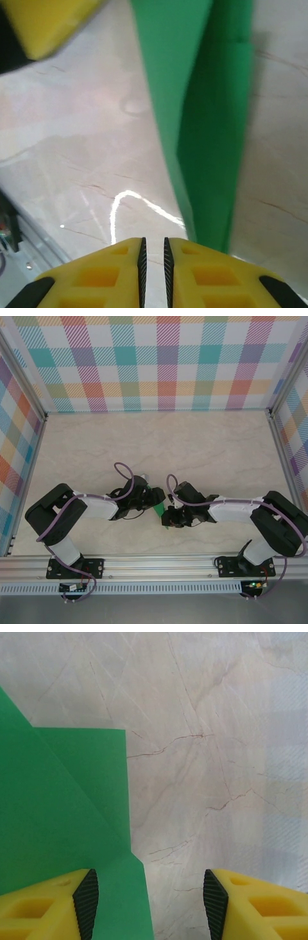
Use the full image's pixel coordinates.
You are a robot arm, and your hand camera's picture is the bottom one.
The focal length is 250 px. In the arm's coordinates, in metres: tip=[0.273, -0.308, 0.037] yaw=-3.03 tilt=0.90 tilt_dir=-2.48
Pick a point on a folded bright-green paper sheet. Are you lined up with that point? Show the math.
Folded bright-green paper sheet: pixel (42, 811)
Going straight down, the gripper lands at: (117, 870)
Offset right in the picture ≈ -0.031 m
Offset up in the picture ≈ 0.028 m
Picture right, in the arm's axes = (cos(yaw), sin(yaw)) = (cos(-3.03), sin(-3.03)) = (-0.994, -0.111)
Picture up, in the arm's axes = (-sin(yaw), cos(yaw)) = (0.111, -0.994)
Move = offset right · picture right + offset up · picture up = -0.031 · (-0.994, -0.111) + 0.028 · (0.111, -0.994) = (0.034, -0.024) m
Target = tip + move = (0.273, -0.308) + (0.034, -0.024) = (0.307, -0.332) m
Distance to move = √(0.034² + (-0.024)²) = 0.042 m
Lined up (within 0.02 m)? 0.042 ≥ 0.02, so no
